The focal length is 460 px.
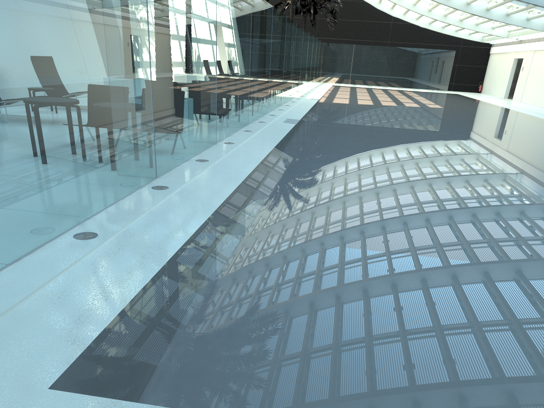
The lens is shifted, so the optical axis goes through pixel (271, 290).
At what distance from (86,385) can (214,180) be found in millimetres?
4196

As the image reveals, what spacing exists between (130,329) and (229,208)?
8.36ft

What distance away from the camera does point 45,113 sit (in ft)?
11.5

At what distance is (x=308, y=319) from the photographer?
2952 mm

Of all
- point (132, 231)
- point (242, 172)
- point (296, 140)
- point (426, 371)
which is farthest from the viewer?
point (296, 140)

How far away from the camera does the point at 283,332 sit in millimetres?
2791

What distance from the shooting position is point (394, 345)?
2729 mm

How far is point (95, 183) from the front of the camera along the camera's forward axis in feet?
14.2

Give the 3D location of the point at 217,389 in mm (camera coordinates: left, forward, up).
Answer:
(271, 2281, -487)

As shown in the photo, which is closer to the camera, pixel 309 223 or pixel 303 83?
pixel 309 223

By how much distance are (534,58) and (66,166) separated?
28944mm

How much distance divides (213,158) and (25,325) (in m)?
5.04

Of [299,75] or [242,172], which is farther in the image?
[299,75]

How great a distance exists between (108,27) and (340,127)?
8.44 m

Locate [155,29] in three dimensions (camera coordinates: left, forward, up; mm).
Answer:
(1311, 5232, 2945)

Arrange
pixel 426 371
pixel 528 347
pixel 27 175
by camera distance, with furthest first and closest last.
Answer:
pixel 27 175 → pixel 528 347 → pixel 426 371

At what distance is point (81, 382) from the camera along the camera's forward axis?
7.44 ft

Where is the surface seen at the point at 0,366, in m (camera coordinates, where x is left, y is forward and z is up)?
(1.36, 2.32, -0.38)

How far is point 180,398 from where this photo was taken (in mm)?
2207

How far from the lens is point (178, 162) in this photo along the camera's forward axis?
6492 millimetres

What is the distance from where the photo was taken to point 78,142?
397 centimetres

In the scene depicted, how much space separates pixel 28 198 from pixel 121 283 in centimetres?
100

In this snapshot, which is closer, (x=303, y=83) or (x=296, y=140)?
(x=296, y=140)
